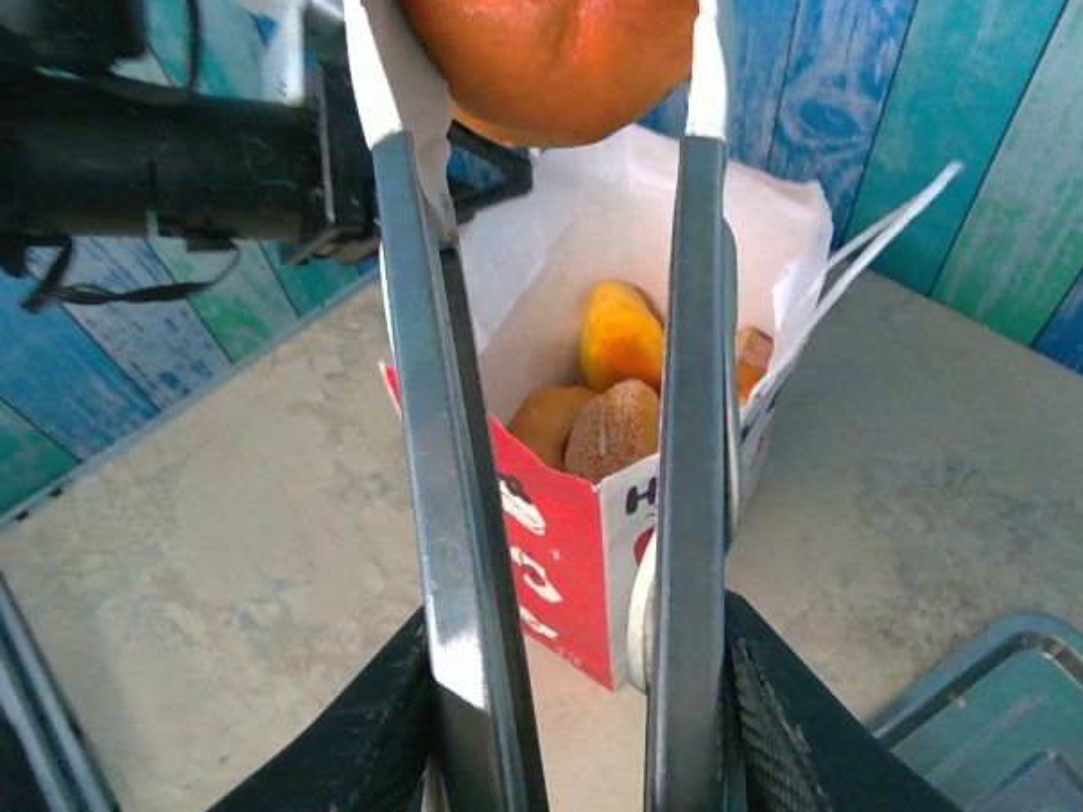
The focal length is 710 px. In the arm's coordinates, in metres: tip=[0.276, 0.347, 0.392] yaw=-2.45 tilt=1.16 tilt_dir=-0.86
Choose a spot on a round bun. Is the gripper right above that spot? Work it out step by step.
Round bun: at (538, 27)
Where the gripper would land: below the picture
Error right in the picture ≈ -0.005 m
Error up in the picture ≈ 0.096 m
Picture right, in the arm's axes = (cos(yaw), sin(yaw)) = (cos(-2.45), sin(-2.45)) = (-0.770, -0.638)
Picture up, in the arm's axes = (-sin(yaw), cos(yaw)) = (0.638, -0.770)
Move = error right * picture right + error up * picture up = -0.005 * (-0.770, -0.638) + 0.096 * (0.638, -0.770) = (0.065, -0.071) m
Goal = tip + move = (0.276, 0.347) + (0.065, -0.071) = (0.341, 0.276) m
Length of the move = sqrt(0.065^2 + (-0.071)^2) = 0.096 m
Lined up (within 0.02 m)? 0.096 >= 0.02, so no
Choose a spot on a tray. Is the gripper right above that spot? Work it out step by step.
Tray: at (1005, 735)
Where the gripper would land: below the picture
Error right in the picture ≈ 0.225 m
Error up in the picture ≈ 0.065 m
Picture right, in the arm's axes = (cos(yaw), sin(yaw)) = (cos(-2.45), sin(-2.45)) = (-0.770, -0.638)
Picture up, in the arm's axes = (-sin(yaw), cos(yaw)) = (0.638, -0.770)
Move = error right * picture right + error up * picture up = 0.225 * (-0.770, -0.638) + 0.065 * (0.638, -0.770) = (-0.132, -0.194) m
Goal = tip + move = (0.276, 0.347) + (-0.132, -0.194) = (0.144, 0.153) m
Length of the move = sqrt((-0.132)^2 + (-0.194)^2) = 0.235 m
Lined up (within 0.02 m)? 0.235 >= 0.02, so no
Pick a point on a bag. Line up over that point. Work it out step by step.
Bag: at (592, 556)
Where the gripper would land: below the picture
Error right in the picture ≈ -0.009 m
Error up in the picture ≈ 0.096 m
Picture right, in the arm's axes = (cos(yaw), sin(yaw)) = (cos(-2.45), sin(-2.45)) = (-0.770, -0.638)
Picture up, in the arm's axes = (-sin(yaw), cos(yaw)) = (0.638, -0.770)
Move = error right * picture right + error up * picture up = -0.009 * (-0.770, -0.638) + 0.096 * (0.638, -0.770) = (0.068, -0.068) m
Goal = tip + move = (0.276, 0.347) + (0.068, -0.068) = (0.344, 0.279) m
Length of the move = sqrt(0.068^2 + (-0.068)^2) = 0.096 m
Lined up already (within 0.02 m)? 0.096 >= 0.02, so no
